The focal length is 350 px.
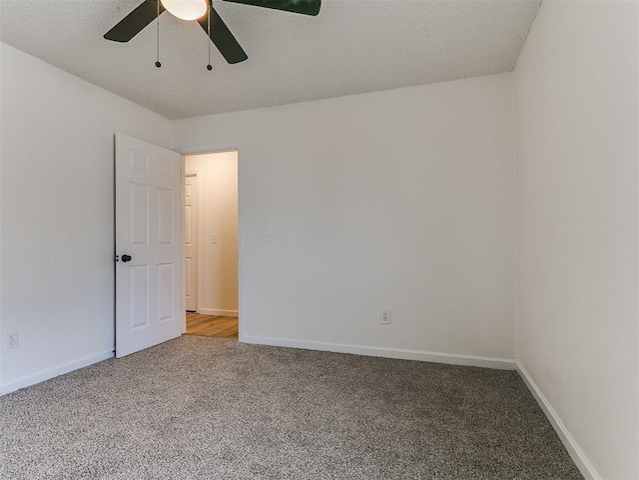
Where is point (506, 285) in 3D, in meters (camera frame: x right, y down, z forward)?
(1.49, 0.36, 2.80)

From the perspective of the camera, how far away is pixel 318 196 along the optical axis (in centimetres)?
331

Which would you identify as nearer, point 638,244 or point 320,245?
point 638,244

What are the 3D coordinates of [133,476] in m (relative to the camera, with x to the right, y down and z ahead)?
(-0.79, 1.00, 1.48)

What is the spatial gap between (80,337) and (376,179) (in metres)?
2.80

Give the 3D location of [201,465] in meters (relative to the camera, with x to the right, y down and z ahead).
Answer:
(-0.53, 1.00, 1.56)

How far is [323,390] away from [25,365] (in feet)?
6.90

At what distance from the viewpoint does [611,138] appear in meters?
1.26

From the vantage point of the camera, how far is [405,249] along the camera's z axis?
3033 millimetres

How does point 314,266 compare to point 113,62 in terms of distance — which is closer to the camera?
point 113,62

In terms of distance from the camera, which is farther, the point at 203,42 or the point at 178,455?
the point at 203,42

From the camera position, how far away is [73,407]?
2.13m

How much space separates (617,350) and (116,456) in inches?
83.1

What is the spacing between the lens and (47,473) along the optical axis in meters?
1.51

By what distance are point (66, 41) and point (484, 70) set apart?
3.01 meters

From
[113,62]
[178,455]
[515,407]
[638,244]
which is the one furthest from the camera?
[113,62]

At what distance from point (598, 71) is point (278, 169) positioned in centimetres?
256

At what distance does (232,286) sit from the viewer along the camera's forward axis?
4.86 meters

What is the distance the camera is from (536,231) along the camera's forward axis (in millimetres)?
2197

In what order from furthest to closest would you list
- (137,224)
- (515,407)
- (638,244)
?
(137,224) → (515,407) → (638,244)

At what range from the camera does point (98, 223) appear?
3.01 m

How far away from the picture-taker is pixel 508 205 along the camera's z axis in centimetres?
279

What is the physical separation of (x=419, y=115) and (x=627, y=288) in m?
2.23
